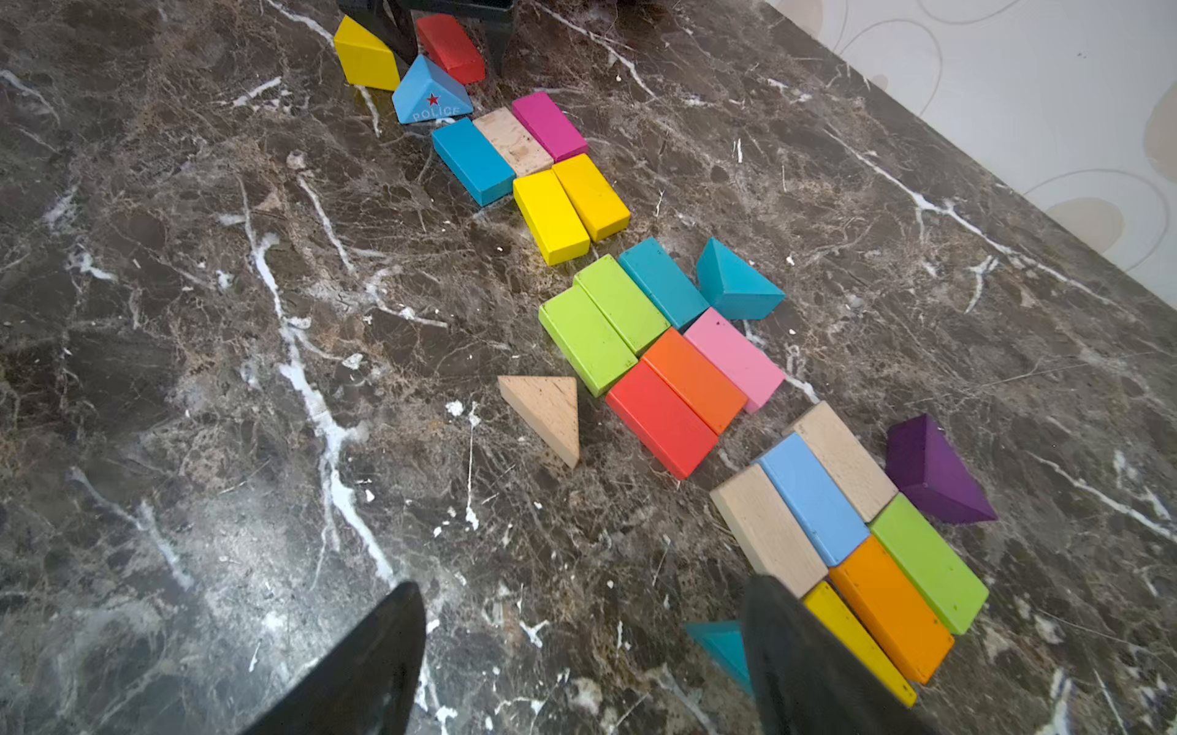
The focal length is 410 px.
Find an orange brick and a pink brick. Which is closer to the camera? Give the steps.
Orange brick: pixel (892, 610), depth ≈ 20.5 cm
Pink brick: pixel (713, 335), depth ≈ 25.3 cm
Comparison: 20.5 < 25.3
Closer to the camera: orange brick
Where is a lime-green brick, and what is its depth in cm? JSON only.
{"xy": [917, 547], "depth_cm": 21.9}
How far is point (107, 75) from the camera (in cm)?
28.6
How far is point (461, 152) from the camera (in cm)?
28.3
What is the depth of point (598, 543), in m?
0.213
